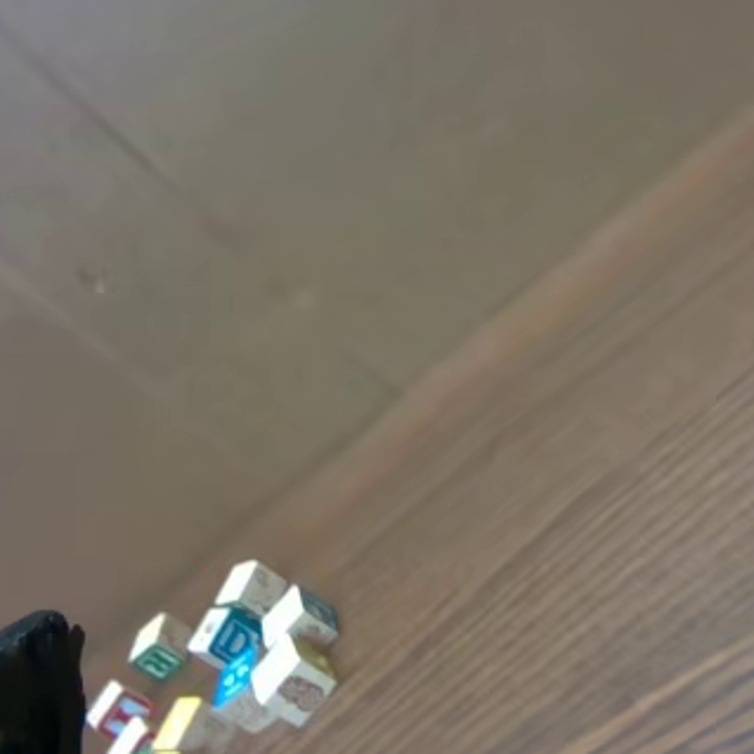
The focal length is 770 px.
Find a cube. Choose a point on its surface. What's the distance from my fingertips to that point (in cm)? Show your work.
Where the fingertips would meet: at (480, 656), depth ≈ 9.5 cm
Cube: at (291, 674), depth ≈ 39.6 cm
Ahead = object depth - fingertip depth = 39.6 - 9.5 = 30.1 cm
Right of the fingertips ≈ -9.9 cm
Down from the fingertips ≈ 12.0 cm
Straight-line distance = √(ahead² + right² + down²) = √(30.1² + (-9.9)² + 12.0²) = 33.9 cm
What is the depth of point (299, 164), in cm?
54.2
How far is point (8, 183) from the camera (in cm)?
52.9
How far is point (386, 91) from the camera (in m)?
0.525
